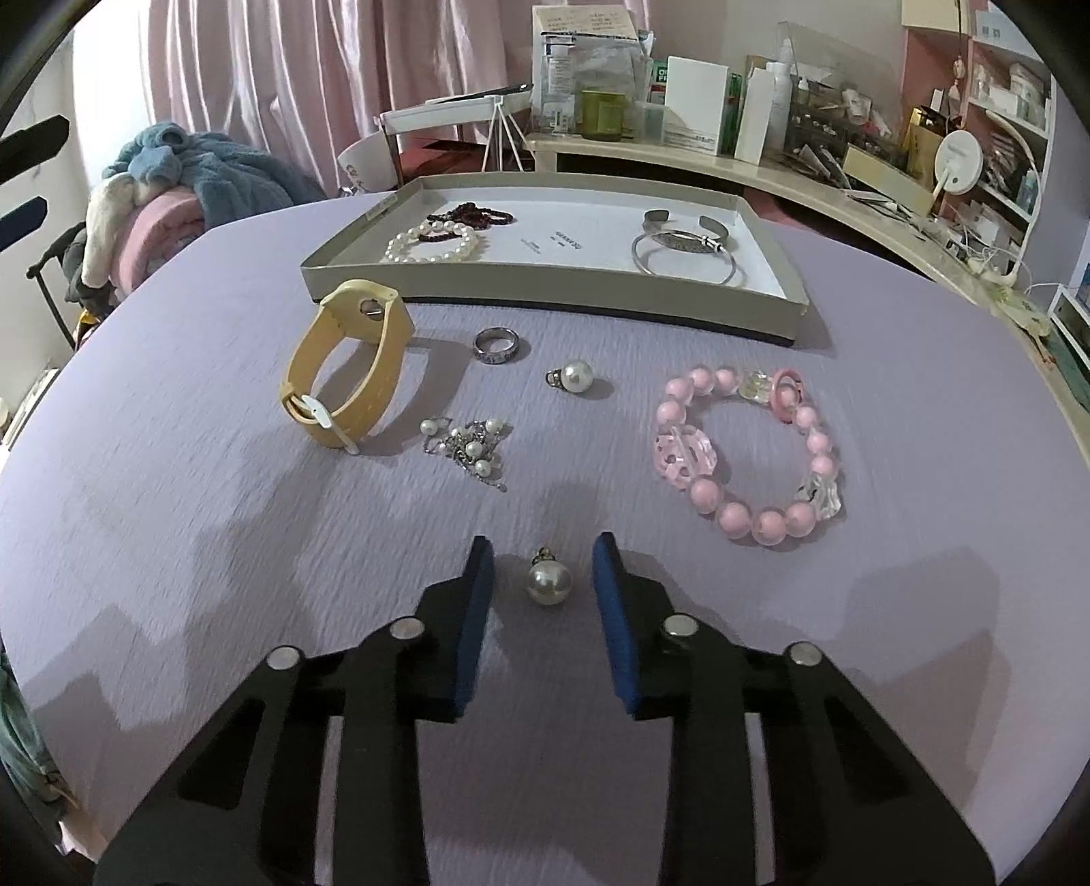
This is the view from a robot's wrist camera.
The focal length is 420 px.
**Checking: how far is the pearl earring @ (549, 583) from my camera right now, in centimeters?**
approximately 12 cm

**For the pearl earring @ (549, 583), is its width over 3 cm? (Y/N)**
N

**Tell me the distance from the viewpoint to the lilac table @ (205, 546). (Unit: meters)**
approximately 0.13 m

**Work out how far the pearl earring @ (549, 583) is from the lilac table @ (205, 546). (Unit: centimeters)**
approximately 14 cm

